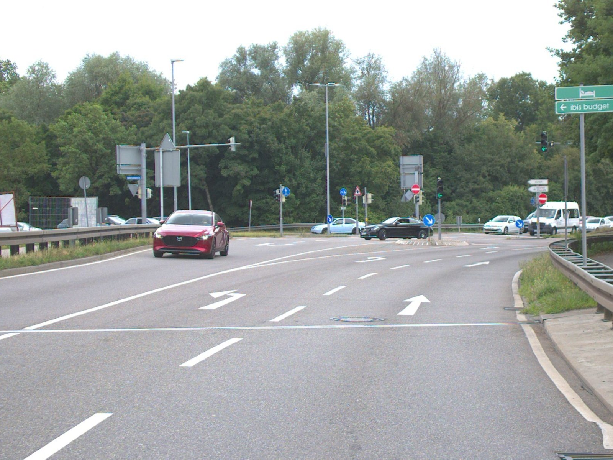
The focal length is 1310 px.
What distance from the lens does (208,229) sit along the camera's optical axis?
39352mm

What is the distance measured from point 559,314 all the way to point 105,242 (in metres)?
22.4

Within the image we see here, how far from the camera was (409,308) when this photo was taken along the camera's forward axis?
68.9 ft

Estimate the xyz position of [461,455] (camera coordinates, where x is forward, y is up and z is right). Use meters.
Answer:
(8.38, -1.43, 0.99)

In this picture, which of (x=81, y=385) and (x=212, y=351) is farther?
(x=212, y=351)

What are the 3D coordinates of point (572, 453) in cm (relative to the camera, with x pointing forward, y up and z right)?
(850, -144, 173)

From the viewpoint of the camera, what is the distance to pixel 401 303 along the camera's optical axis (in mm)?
21985

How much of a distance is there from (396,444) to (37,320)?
9.36m

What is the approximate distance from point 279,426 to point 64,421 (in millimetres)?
1506

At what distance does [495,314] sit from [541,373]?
25.6 ft

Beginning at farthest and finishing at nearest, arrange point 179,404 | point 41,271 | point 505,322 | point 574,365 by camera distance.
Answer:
point 41,271
point 505,322
point 574,365
point 179,404

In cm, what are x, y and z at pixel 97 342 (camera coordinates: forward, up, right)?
(1481, -125, -236)

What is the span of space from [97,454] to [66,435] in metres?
0.71

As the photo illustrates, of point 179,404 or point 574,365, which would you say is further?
point 574,365

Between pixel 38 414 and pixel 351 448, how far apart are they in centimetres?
242

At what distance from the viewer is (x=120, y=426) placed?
9.10 metres

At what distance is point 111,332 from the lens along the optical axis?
51.6 ft

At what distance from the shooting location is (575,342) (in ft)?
50.2

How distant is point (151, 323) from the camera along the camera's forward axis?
679 inches

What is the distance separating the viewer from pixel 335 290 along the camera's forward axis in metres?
25.2

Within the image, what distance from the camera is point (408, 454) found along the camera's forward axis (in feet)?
27.2

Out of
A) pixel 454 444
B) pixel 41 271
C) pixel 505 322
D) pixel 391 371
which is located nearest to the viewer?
pixel 454 444

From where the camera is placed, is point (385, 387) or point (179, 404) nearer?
point (179, 404)
